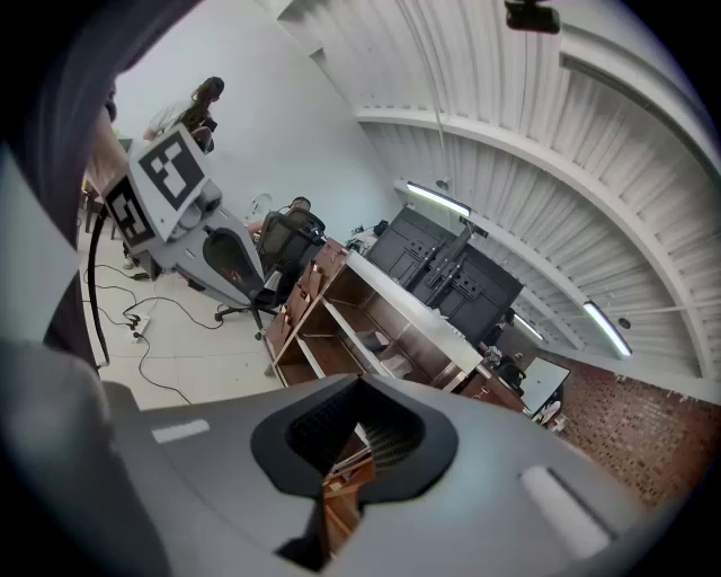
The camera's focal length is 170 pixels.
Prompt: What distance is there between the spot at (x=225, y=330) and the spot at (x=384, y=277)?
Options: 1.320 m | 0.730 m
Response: 1.320 m

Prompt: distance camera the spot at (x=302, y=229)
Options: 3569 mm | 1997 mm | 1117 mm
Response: 1117 mm

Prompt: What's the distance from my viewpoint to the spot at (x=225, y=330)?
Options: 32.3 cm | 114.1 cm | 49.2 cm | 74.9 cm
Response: 114.1 cm

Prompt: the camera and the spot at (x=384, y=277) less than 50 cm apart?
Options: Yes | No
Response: No

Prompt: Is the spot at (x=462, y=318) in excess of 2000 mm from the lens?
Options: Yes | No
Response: No

